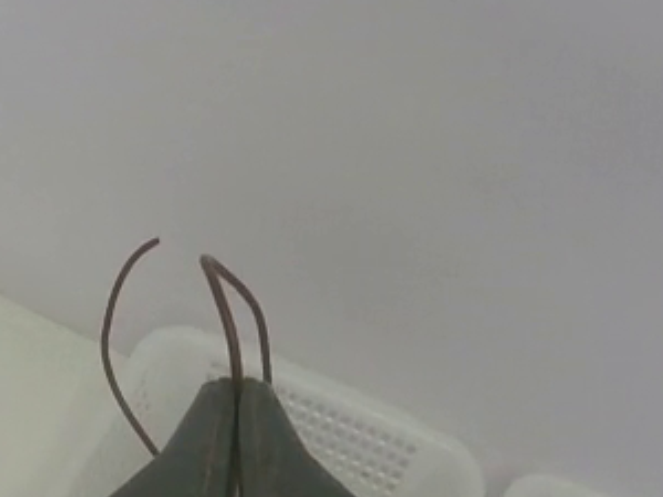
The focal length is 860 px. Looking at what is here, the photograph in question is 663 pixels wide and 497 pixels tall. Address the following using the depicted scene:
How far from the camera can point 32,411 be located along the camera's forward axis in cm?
66.0

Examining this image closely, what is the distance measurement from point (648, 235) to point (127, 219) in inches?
13.50

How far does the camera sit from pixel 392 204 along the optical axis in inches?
20.81

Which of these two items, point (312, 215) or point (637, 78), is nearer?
point (637, 78)

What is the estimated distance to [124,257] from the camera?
641 mm

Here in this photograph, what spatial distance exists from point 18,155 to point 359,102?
0.270m

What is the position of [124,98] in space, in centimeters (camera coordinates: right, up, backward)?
(-13.2, 9.5, -54.6)

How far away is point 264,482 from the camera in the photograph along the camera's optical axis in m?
0.096

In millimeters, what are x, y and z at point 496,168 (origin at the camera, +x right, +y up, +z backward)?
(89, 43, -490)

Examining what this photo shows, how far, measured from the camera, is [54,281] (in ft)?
2.268

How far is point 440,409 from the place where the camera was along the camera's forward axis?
2.055 feet

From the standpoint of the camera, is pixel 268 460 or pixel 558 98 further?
pixel 558 98

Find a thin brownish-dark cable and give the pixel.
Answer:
(235, 347)

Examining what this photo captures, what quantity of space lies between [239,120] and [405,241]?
0.126 m

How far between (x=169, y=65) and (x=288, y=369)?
242mm

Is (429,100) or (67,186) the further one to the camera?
(67,186)

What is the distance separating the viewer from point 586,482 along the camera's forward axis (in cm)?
62.3

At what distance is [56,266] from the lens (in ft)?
2.222
